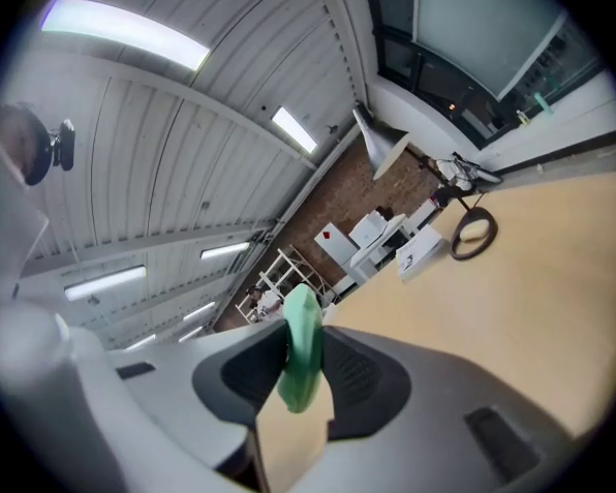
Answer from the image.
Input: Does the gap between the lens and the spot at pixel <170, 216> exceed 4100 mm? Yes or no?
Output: no
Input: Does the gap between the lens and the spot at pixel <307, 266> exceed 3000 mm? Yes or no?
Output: yes
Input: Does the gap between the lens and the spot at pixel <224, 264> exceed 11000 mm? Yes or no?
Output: no
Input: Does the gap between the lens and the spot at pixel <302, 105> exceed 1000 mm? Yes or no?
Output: yes
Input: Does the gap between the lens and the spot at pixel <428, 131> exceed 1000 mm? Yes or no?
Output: yes
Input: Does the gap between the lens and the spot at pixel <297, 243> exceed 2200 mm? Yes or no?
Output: yes
